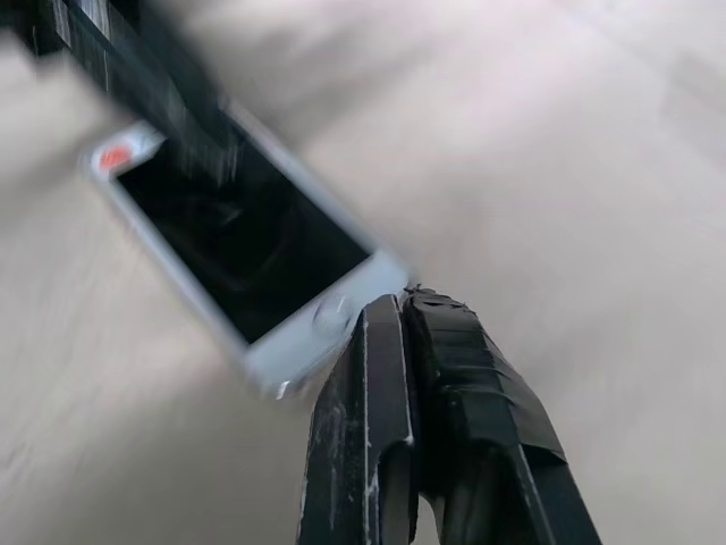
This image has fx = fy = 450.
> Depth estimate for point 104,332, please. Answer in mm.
141 millimetres
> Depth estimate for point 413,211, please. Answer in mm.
168 millimetres
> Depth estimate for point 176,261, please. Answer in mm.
144 millimetres
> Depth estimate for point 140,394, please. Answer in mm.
132 millimetres
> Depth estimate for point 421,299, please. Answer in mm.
81 millimetres
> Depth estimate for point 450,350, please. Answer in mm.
67 millimetres
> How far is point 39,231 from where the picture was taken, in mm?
155 millimetres
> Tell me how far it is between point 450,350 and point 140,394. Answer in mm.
105 millimetres
